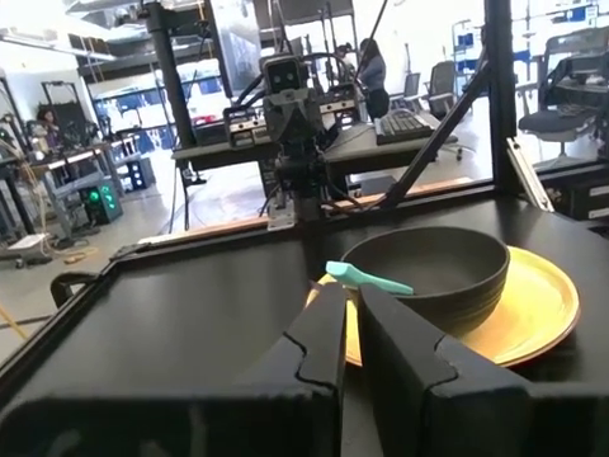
Distance from camera to the surface at (133, 31): does it exceed 320 cm? (Y/N) Y
What's the z-distance of the surface at (86, 290) from the camera? Answer in cm. 65 cm
What's the depth of the surface at (438, 417) in this frame? Answer in cm. 6 cm
What distance separates the surface at (202, 296) from the camera? Answer in cm. 58 cm
How far does the camera sit from the surface at (97, 345)? Answer in cm. 51 cm
Camera-to-surface at (145, 370) range? Answer in cm. 44 cm
